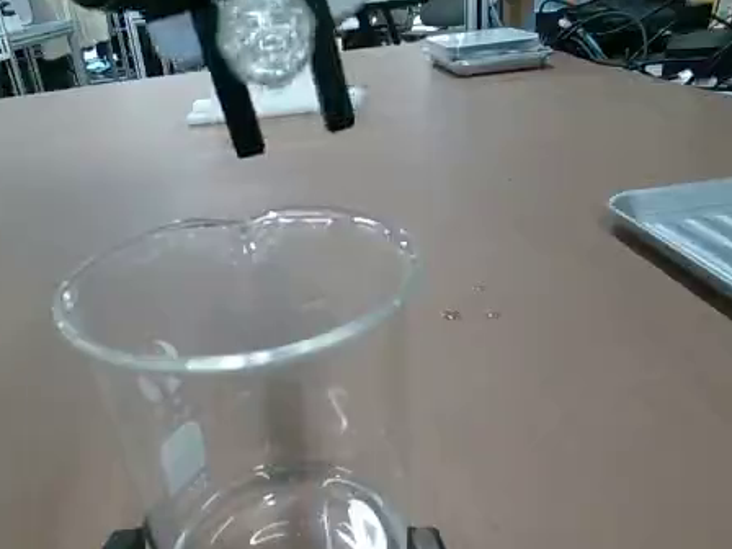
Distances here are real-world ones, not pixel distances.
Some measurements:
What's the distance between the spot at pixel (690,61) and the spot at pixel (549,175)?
465 millimeters
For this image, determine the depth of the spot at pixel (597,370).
262 millimeters
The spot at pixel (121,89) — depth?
1184 millimeters
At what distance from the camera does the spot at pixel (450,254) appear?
380 millimeters
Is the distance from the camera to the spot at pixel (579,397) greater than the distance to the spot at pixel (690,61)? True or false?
False
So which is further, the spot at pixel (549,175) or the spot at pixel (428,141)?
The spot at pixel (428,141)
